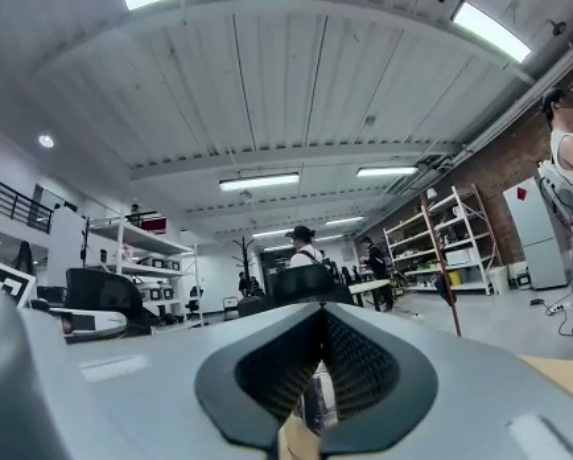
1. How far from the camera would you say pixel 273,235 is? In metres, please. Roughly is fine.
Its depth is about 4.68 metres.
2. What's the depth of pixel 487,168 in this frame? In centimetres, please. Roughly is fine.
I'd estimate 196 centimetres.
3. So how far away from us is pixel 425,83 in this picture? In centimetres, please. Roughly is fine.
Somewhere near 134 centimetres.
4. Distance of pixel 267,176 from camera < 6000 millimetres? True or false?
true
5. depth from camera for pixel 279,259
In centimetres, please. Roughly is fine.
Close to 477 centimetres.
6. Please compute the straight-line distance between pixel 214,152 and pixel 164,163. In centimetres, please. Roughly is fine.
approx 66 centimetres
